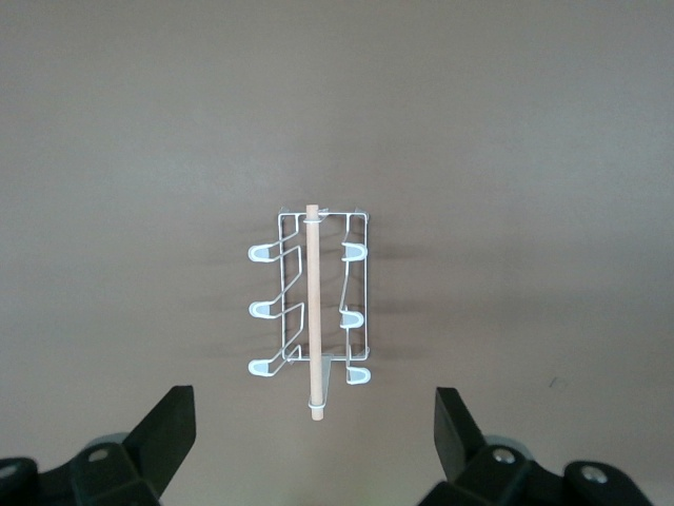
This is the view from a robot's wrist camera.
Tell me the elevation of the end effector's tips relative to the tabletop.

46.7 centimetres

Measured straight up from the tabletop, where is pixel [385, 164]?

0.0 centimetres

